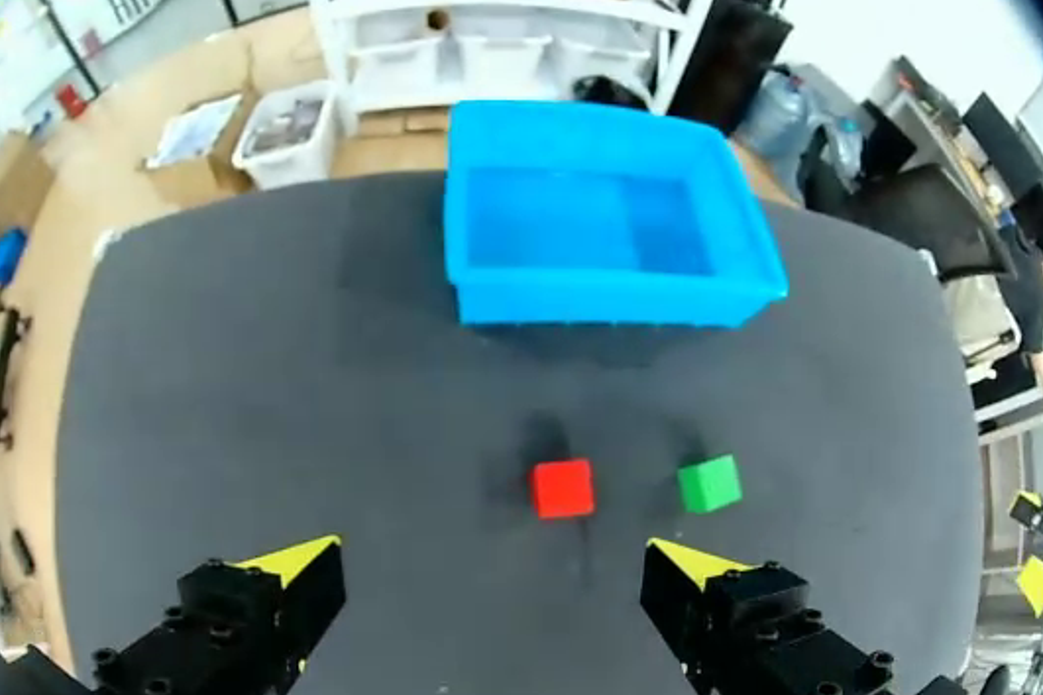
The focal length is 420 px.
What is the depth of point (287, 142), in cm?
106.8
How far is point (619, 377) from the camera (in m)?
0.277
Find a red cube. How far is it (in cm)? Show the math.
Pixel: (564, 485)
Edge pixels: (558, 459), (565, 518)
Apparent size = √((565 − 558)² + (518 − 459)²) = 59 px
Physical size ≈ 3.4 cm
Depth = focal length × physical size / apparent size = 420 × 3.4 / 59 = 24.2 cm
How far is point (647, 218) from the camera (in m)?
0.316
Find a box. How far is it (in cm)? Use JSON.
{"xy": [603, 277], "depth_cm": 21.9}
